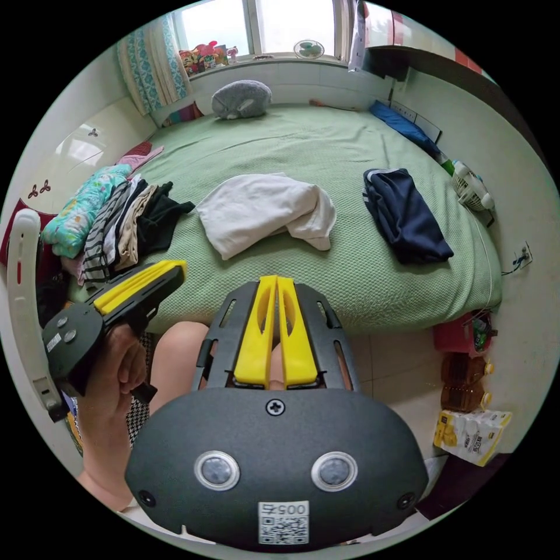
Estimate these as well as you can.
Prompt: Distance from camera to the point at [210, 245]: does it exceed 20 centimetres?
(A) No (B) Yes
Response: B

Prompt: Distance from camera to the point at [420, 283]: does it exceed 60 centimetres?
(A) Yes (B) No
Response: B

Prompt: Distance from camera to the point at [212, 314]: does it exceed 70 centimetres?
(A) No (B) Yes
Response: A

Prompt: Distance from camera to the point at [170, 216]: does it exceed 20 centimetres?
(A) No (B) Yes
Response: B

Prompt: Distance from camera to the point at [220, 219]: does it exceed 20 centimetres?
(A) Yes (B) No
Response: A

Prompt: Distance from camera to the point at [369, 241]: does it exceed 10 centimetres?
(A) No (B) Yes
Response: B

